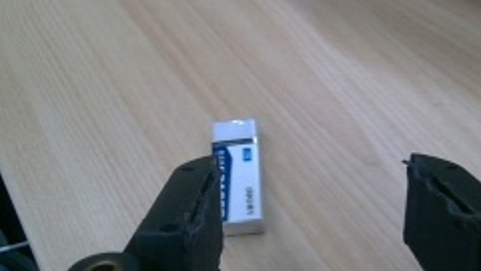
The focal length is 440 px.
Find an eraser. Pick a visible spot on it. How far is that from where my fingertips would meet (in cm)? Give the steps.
Where the fingertips would meet: pixel (312, 181), depth ≈ 11.2 cm
Eraser: pixel (241, 177), depth ≈ 15.5 cm
Forward = object depth - fingertip depth = 15.5 - 11.2 = 4.3 cm
Right of the fingertips ≈ -2.2 cm
Down from the fingertips ≈ 0.1 cm
Straight-line distance = sqrt(forward^2 + right^2 + down^2) = sqrt(4.3^2 + (-2.2)^2 + 0.1^2) = 4.8 cm
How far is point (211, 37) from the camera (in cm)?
20.7
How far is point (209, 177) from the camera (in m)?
0.09
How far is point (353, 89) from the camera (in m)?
0.18
